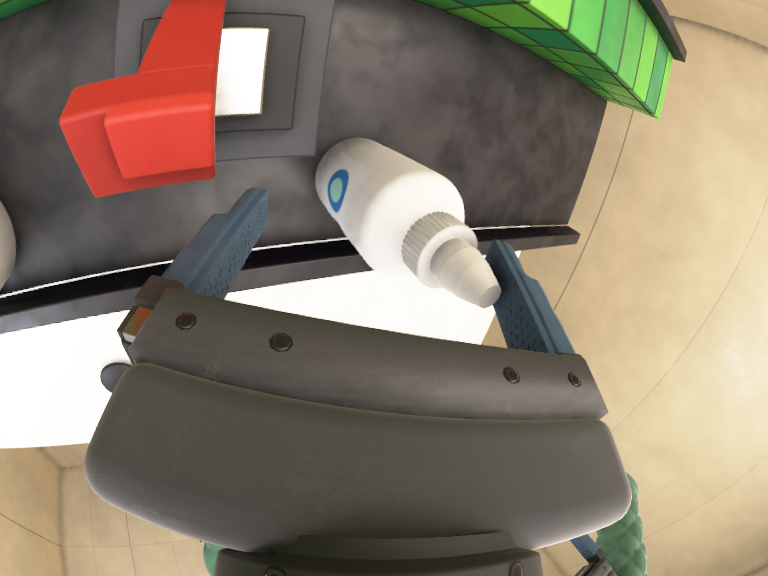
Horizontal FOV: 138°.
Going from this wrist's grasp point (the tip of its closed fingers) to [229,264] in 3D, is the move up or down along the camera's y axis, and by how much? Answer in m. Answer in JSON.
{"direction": "down", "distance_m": 0.019}

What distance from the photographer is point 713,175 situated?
607 mm

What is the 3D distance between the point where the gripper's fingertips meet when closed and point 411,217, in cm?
1.7

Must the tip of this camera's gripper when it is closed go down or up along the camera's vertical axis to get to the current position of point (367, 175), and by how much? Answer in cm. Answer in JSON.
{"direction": "up", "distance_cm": 3.6}

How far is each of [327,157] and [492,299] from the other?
162mm

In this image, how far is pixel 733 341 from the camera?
607 millimetres

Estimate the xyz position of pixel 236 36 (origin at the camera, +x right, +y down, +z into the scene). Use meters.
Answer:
(-0.073, -0.125, 0.112)

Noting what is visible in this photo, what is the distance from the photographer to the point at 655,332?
906 millimetres

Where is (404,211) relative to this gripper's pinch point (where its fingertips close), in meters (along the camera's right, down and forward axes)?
(0.011, -0.010, 0.005)

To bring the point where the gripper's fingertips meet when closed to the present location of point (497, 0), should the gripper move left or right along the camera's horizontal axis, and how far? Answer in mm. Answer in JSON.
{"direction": "right", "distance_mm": 78}

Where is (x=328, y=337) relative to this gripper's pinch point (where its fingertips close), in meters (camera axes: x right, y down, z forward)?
(-0.010, 0.038, -0.087)

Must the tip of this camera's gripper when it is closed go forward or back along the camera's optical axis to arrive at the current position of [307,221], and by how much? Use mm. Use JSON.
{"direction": "forward", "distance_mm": 111}

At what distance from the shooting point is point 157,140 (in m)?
0.07

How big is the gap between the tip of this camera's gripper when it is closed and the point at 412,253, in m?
0.02

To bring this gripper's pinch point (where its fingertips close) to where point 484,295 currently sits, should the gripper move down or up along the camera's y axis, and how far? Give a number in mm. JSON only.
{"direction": "down", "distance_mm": 31}

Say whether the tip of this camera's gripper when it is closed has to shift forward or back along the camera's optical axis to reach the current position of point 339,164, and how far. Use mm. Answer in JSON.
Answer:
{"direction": "forward", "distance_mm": 52}

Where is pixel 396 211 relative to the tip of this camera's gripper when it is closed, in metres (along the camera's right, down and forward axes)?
(0.007, -0.010, 0.005)

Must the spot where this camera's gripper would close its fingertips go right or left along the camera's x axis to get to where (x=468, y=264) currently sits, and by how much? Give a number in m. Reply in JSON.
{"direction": "right", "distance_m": 0.038}

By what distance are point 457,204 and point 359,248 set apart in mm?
60

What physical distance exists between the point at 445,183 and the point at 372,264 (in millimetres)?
60
